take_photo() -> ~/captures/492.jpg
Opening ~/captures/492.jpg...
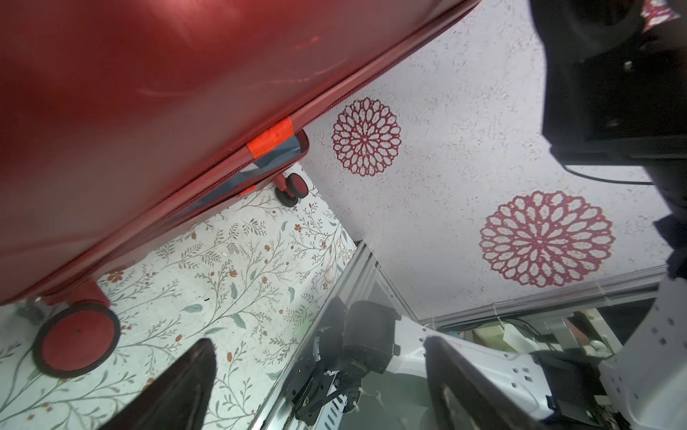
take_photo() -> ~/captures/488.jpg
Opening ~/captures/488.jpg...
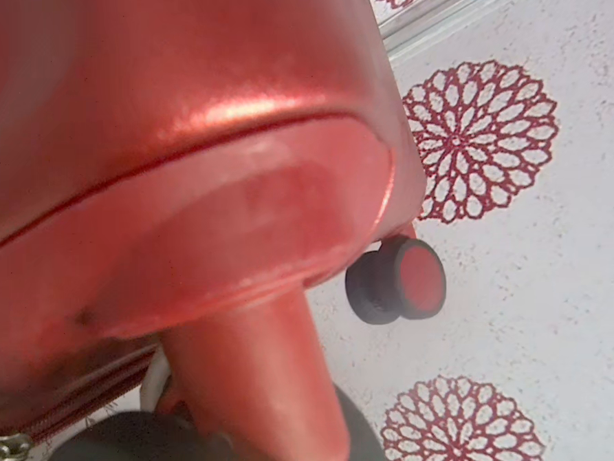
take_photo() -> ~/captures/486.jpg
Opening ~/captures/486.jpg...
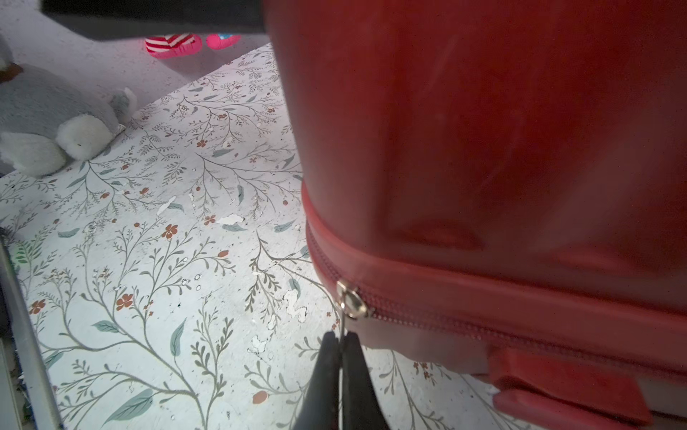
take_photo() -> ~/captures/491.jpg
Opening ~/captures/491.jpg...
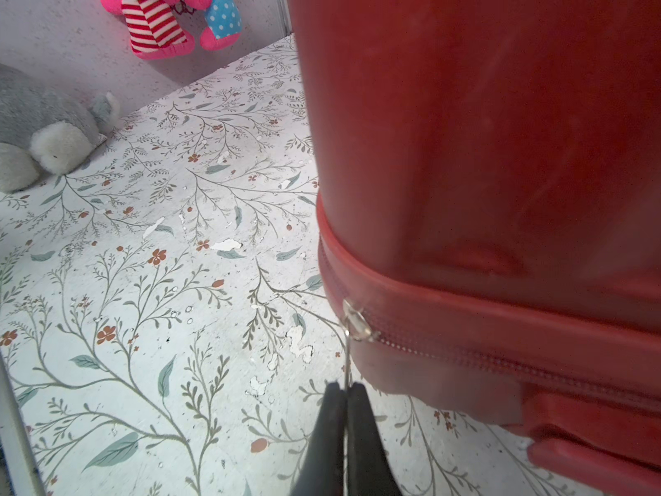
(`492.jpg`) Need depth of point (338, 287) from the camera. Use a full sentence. The camera sees point (338, 287) at a depth of 0.541 m.
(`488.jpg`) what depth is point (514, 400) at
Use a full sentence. The z-distance from the camera to point (514, 400) is 0.619 m.
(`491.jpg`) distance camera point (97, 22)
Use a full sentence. The image puts point (97, 22) at a depth of 0.510 m.
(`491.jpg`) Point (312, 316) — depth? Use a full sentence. The estimated depth of point (312, 316) from the camera is 0.233 m.
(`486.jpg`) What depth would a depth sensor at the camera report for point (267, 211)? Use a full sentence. Point (267, 211) sits 0.286 m from the camera.
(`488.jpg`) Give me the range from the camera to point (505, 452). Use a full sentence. The camera is separated from point (505, 452) by 0.609 m.
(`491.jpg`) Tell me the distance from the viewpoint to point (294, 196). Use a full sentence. The camera sees point (294, 196) at a depth of 0.326 m.
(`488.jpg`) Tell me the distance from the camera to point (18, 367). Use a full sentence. The distance from the camera to point (18, 367) is 0.086 m.
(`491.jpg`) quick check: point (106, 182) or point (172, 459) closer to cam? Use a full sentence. Comparing how far point (106, 182) and point (172, 459) are from the camera, the nearer is point (172, 459).
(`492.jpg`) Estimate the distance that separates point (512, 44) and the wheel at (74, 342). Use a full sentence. The estimated distance from the wheel at (74, 342) to point (512, 44) is 0.698 m.
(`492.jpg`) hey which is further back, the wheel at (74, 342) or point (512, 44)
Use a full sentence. Of the wheel at (74, 342) and point (512, 44), the one sitting further away is point (512, 44).
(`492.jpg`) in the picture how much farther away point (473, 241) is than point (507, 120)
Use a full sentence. Subtracting the depth of point (507, 120) from that of point (473, 241) gives 0.118 m.
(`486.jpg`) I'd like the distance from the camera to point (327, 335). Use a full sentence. The depth of point (327, 335) is 0.091 m.
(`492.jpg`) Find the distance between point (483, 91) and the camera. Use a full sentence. The distance from the camera to point (483, 91) comes out to 0.456 m.
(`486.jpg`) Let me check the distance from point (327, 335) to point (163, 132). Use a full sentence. Point (163, 132) lies at a distance from point (327, 335) of about 0.489 m.
